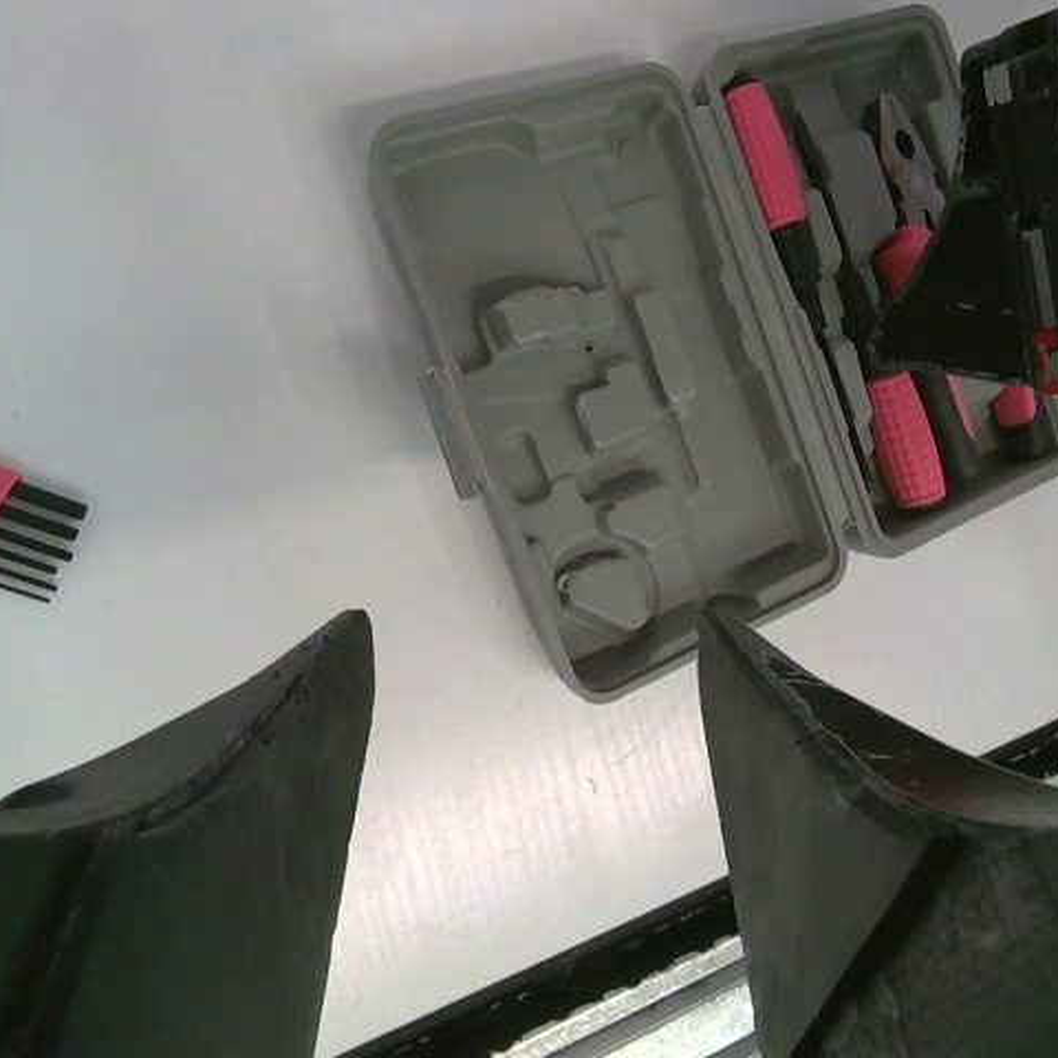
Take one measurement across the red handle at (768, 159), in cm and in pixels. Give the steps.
Real span ≈ 5.3 cm
Edge pixels: (743, 84), (789, 222)
Span in the image = √((789 − 743)² + (222 − 84)²) = 145 px
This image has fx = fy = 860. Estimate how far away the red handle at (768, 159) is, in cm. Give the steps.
Depth = focal length × real span / span in the image = 860 × 5.3 / 145 = 31.4 cm
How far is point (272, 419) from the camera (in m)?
0.279
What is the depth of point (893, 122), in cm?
34.1
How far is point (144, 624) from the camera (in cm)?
26.4
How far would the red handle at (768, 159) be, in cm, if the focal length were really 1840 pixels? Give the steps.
Depth = focal length × real span / span in the image = 1840 × 5.3 / 145 = 67.3 cm
